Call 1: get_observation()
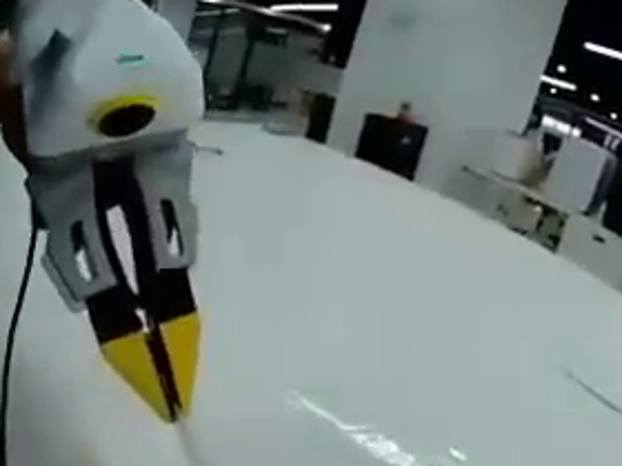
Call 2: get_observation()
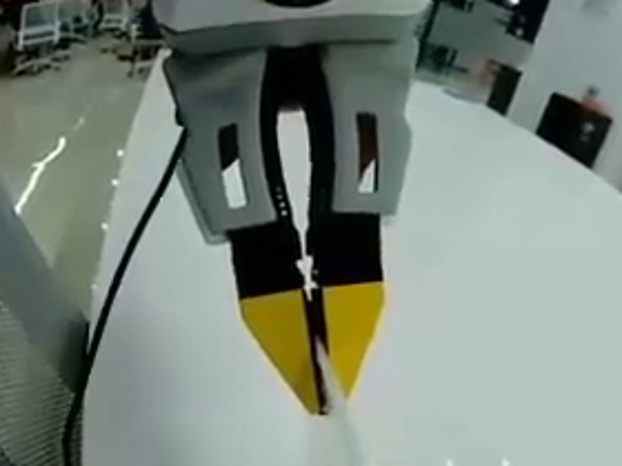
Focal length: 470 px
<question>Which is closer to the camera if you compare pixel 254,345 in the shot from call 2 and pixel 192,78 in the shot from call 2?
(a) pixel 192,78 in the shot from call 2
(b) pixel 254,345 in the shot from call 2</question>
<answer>a</answer>
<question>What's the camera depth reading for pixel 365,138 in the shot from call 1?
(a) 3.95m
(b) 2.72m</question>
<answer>b</answer>
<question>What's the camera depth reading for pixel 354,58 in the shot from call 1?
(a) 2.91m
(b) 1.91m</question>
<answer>a</answer>
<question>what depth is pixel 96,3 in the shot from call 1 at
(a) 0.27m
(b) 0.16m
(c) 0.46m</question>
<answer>b</answer>
